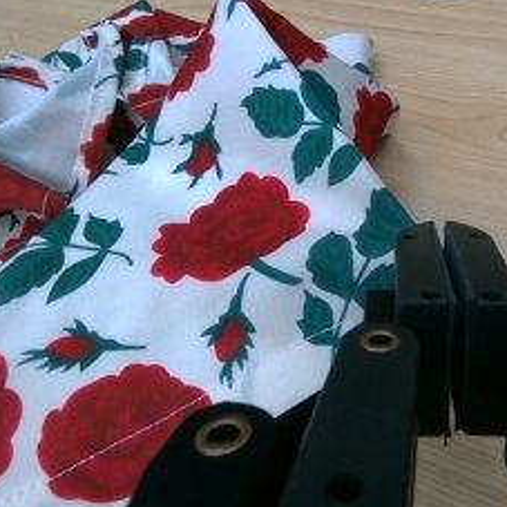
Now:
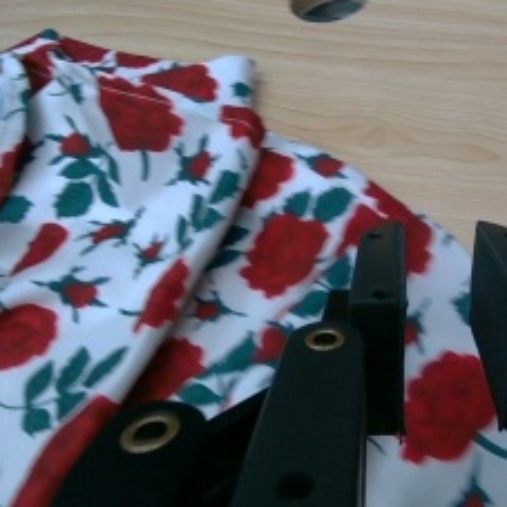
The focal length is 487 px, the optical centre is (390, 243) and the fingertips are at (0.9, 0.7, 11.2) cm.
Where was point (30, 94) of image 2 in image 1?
[125, 65]
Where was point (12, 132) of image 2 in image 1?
[104, 101]
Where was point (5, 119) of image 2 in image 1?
[97, 86]
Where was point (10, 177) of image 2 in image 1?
[101, 154]
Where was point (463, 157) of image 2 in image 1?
out of view
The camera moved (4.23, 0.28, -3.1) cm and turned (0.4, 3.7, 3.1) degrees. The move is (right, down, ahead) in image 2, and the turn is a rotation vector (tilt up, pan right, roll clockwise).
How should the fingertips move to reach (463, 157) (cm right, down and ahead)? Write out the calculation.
Same point in image 1: out of view, so can't triangulate
Depth ≈ 22.0 cm
Right of the camera = (x - centre x) · depth / focal length = (463 - 390) · 22.0 / 487 = 3.3 cm
Down from the camera = (y - centre y) · depth / focal length = (157 - 243) · 22.0 / 487 = -3.9 cm
Offset = (right, down, depth) - fingertips = (3.3, -3.9, 22.0) - (0.9, 0.7, 11.2) = (2.4, -4.6, 10.8) cm
Between the fingers? no
